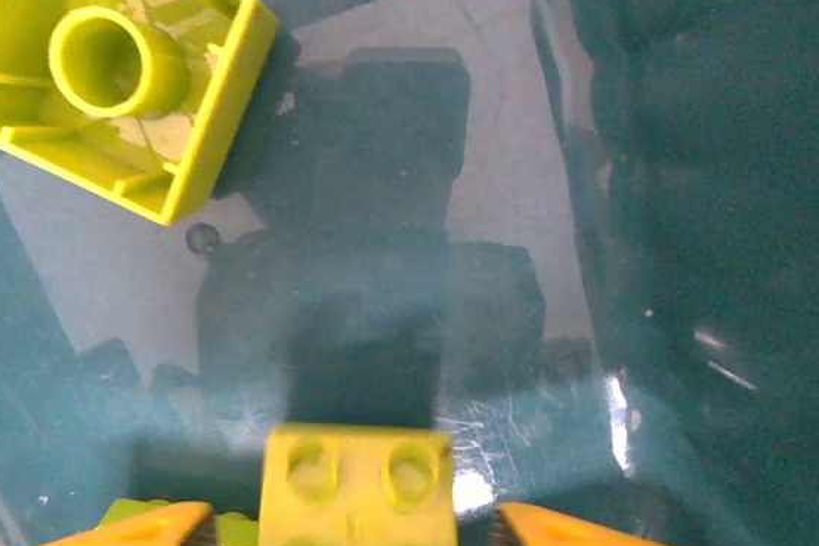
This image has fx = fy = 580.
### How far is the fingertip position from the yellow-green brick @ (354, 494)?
approx. 0.005 m

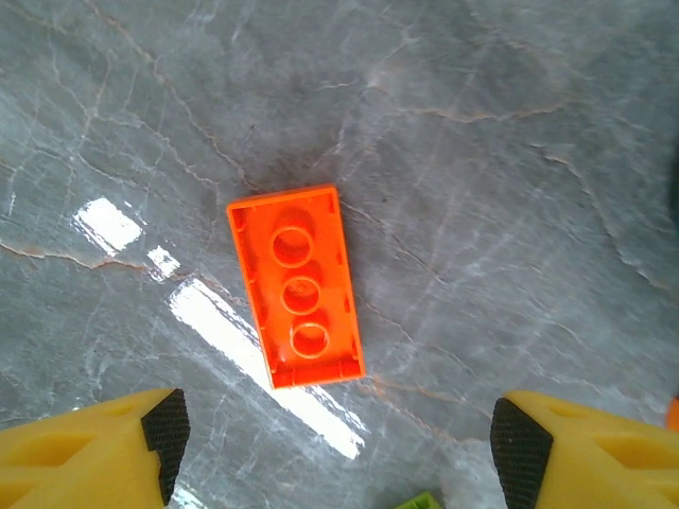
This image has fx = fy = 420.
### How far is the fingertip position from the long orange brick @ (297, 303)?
approx. 0.046 m

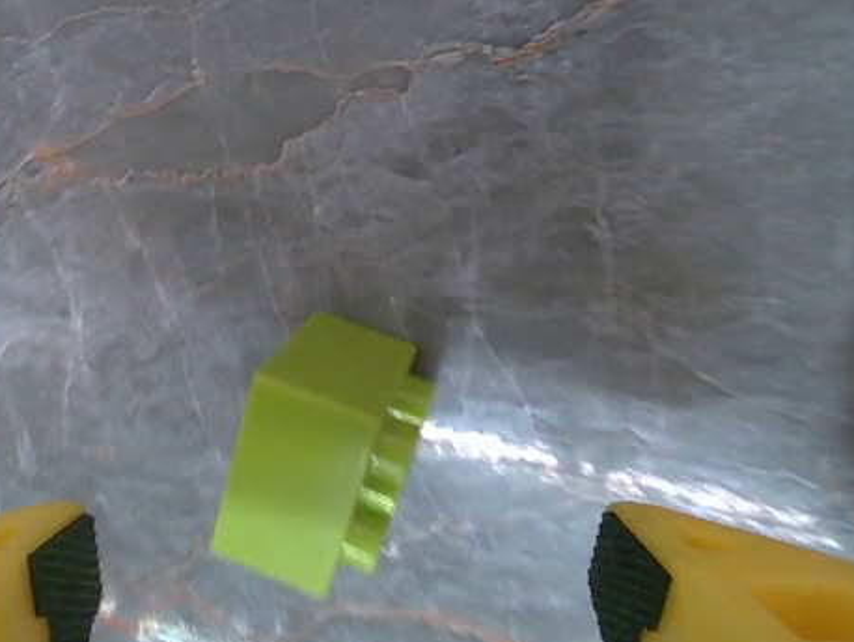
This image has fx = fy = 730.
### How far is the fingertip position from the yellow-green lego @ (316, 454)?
approx. 0.013 m

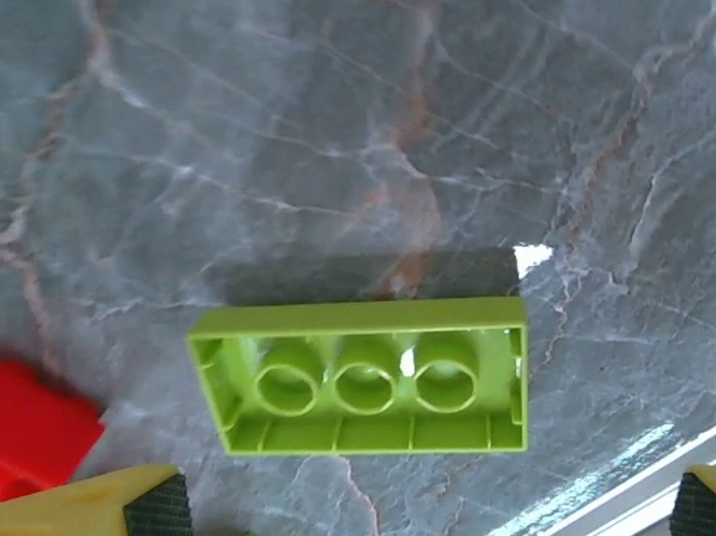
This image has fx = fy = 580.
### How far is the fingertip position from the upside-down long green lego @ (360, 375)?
approx. 0.032 m

